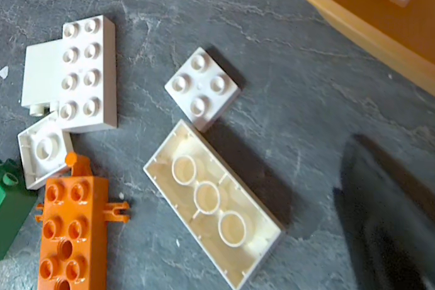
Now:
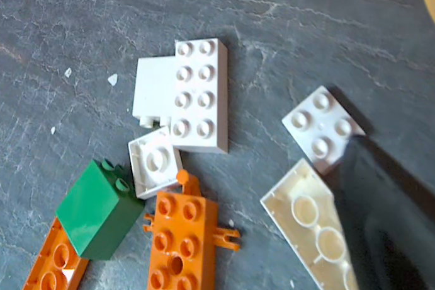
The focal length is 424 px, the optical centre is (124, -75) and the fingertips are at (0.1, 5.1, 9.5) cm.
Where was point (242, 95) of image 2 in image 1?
[129, 67]
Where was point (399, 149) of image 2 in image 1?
[267, 95]
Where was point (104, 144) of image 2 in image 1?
out of view
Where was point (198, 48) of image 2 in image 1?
[84, 28]
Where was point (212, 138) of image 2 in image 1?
[98, 115]
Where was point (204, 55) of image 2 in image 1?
[90, 33]
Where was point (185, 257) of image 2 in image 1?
[74, 239]
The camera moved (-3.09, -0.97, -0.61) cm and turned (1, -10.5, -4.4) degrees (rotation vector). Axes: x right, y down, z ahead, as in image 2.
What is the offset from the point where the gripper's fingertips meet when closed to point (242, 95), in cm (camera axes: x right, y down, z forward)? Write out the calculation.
Match in image 1: (129, 67)
Lens distortion: small
With the camera's turn undone = (129, 67) rotated by (-1, 10.5, 4.4) degrees = (196, 81)
Parallax in x = 196 - 242 = -46 px
Pixels from centre = 196 - 124 = 72 px
Depth = (focal length × move right - pixels from centre × move ahead) / parallax = (424 × (-3.09) - 72 × (-0.61)) / (-46) = (-1310.16 - (-43.92)) / (-46) = -1266.24 / (-46) = 27.5 cm
Right of the camera ≈ 7.7 cm
Down from the camera ≈ 10.3 cm
From the fingertips = (right, down, depth) - fingertips = (7.7, 10.3, 27.5) - (0.1, 5.1, 9.5) = (7.6, 5.2, 18.0) cm
Would the fingertips close on that exact spot? no
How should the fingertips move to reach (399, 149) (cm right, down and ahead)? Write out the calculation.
Match in image 1: (267, 95)
Lens distortion: small
With the camera's turn undone = (267, 95) rotated by (-1, 10.5, 4.4) degrees = (346, 133)
Parallax in x = 346 - 399 = -53 px
Pixels from centre = 346 - 124 = 222 px
Depth = (focal length × move right - pixels from centre × move ahead) / parallax = (424 × (-3.09) - 222 × (-0.61)) / (-53) = (-1310.16 - (-135.42)) / (-53) = -1174.74 / (-53) = 22.2 cm
Right of the camera ≈ 14.4 cm
Down from the camera ≈ 11.0 cm
From the fingertips = (right, down, depth) - fingertips = (14.4, 11.0, 22.2) - (0.1, 5.1, 9.5) = (14.3, 5.9, 12.7) cm
Would the fingertips close on that exact spot? no
